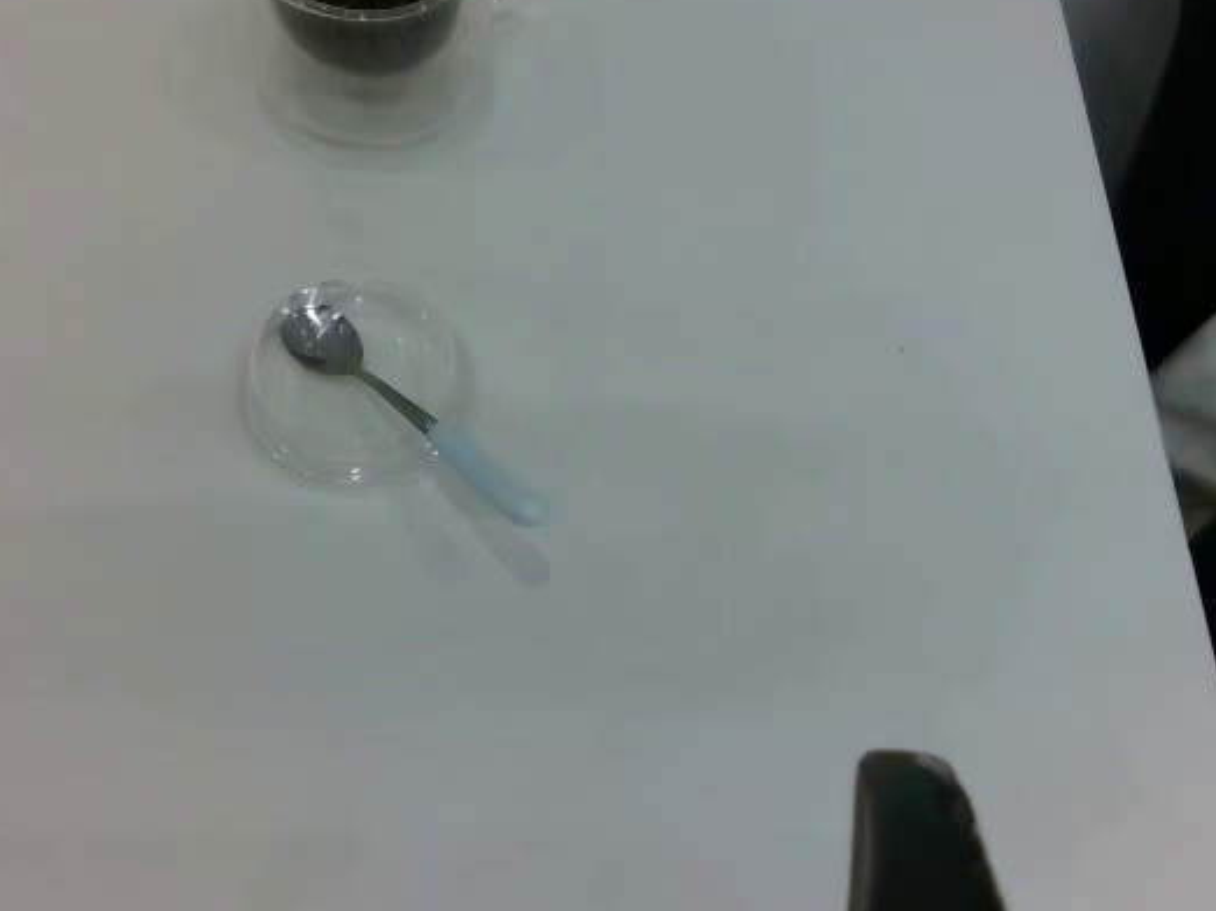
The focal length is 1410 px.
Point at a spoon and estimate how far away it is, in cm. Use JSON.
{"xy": [322, 339], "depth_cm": 53.5}
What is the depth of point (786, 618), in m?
0.505
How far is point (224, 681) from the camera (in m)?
0.472
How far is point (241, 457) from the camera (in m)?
0.516
